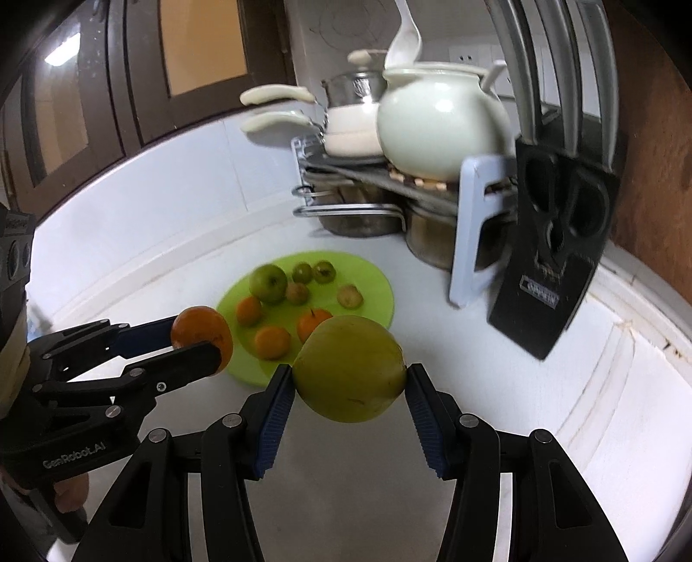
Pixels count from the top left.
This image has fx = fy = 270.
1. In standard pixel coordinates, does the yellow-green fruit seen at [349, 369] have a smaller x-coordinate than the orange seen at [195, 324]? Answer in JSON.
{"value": "no"}
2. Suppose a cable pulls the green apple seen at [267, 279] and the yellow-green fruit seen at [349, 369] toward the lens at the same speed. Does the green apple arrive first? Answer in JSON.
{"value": "no"}
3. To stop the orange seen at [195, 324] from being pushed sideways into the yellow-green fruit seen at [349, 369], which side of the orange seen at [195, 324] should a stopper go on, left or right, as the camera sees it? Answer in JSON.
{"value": "right"}
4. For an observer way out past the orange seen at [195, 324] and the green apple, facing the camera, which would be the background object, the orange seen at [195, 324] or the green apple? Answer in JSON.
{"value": "the orange"}
